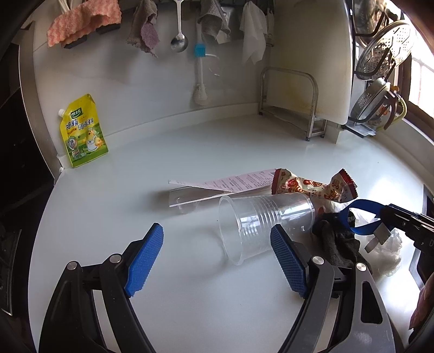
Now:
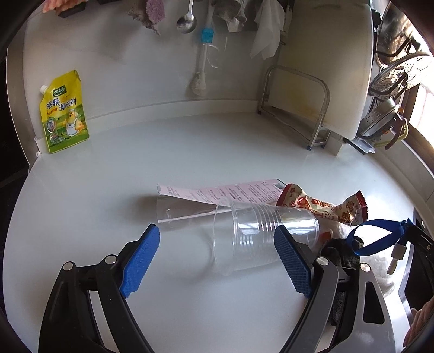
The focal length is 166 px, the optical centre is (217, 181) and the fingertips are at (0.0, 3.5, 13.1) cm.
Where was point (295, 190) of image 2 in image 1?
[285, 174]
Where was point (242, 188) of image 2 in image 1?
[241, 178]
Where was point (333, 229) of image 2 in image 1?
[325, 205]
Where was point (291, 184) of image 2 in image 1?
[280, 169]
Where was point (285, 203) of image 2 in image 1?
[278, 186]
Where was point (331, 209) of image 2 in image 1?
[322, 187]
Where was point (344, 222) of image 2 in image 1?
[330, 199]
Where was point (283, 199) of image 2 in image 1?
[276, 183]
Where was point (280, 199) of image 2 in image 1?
[273, 184]
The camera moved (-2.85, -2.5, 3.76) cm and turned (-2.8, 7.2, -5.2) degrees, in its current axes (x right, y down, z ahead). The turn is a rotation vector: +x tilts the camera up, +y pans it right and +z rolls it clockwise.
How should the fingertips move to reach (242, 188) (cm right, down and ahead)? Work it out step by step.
In image 1: (241, 178)
Lens distortion: small
With the camera's turn undone = (241, 178) rotated by (2.8, -7.2, 5.2) degrees = (221, 171)
Disparity in x = 221 − 242 = -21 px
Pixels from centre = 221 − 217 = 4 px
Depth = (focal length × move right − pixels from centre × move ahead) / disparity = (166 × (-2.85) − 4 × 3.76) / (-21) = (-473.1 − 15.04) / (-21) = -488.14 / (-21) = 23.2 cm
Right of the camera = (x − centre x) × depth / focal length = (242 − 217) × 23.2 / 166 = 3.5 cm
Down from the camera = (y − centre y) × depth / focal length = (188 − 181) × 23.2 / 166 = 1.0 cm
Offset = (right, down, depth) − fingertips = (3.5, 1.0, 23.2) − (0.0, 3.5, 13.1) = (3.5, -2.5, 10.1) cm
Would the fingertips close on that exact spot? no
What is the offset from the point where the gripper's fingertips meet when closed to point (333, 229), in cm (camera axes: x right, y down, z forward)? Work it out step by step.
In image 1: (325, 205)
Lens distortion: too large to triangulate
Depth ≈ 15.8 cm
Right of the camera ≈ 14.0 cm
Down from the camera ≈ 5.8 cm
Offset = (right, down, depth) − fingertips = (14.0, 5.8, 15.8) − (0.0, 3.5, 13.1) = (14.0, 2.3, 2.7) cm
Would the fingertips close on that exact spot? no
